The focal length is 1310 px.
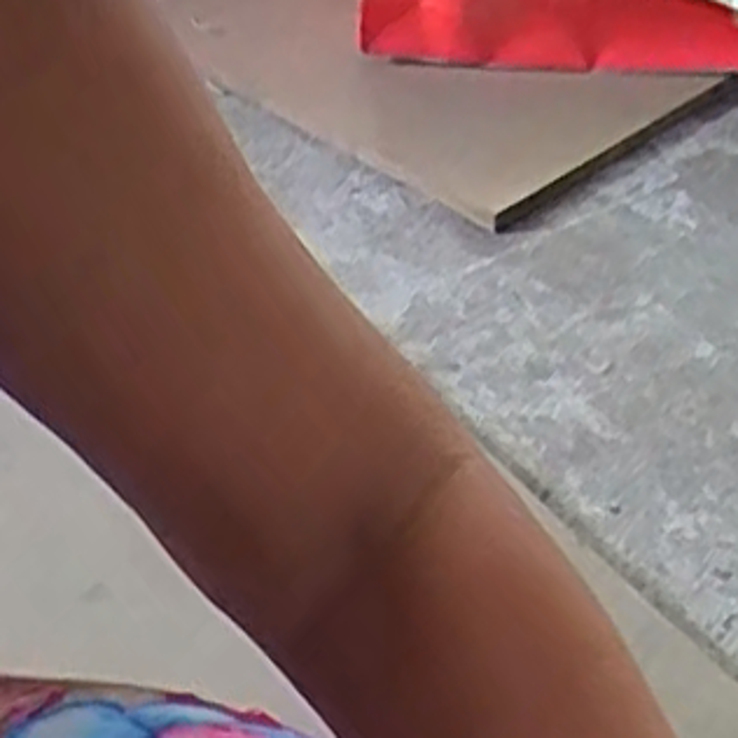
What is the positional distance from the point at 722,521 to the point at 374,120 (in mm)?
434

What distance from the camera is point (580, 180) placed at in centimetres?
92.5

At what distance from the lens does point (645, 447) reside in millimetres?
745

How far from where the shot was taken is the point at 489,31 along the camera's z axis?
977 mm

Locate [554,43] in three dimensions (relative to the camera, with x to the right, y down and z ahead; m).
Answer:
(0.138, -0.241, 0.973)

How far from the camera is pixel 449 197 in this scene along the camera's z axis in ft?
3.017

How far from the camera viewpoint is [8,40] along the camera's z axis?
25.8cm

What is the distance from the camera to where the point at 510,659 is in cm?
31.7

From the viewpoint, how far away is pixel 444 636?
0.317 m

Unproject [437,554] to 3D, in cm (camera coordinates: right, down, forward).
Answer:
(1.7, 4.6, 32.2)

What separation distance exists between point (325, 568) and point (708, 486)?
0.448m

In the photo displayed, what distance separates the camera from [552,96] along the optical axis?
957 millimetres

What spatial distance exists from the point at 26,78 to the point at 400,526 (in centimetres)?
13.5

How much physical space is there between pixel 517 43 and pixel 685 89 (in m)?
0.131

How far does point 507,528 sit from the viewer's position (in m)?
0.328

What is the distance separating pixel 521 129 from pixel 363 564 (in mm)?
670

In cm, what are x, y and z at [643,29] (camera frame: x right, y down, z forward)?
(20.7, -25.5, 98.2)

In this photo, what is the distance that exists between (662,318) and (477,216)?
0.158m

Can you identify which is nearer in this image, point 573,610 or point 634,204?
point 573,610
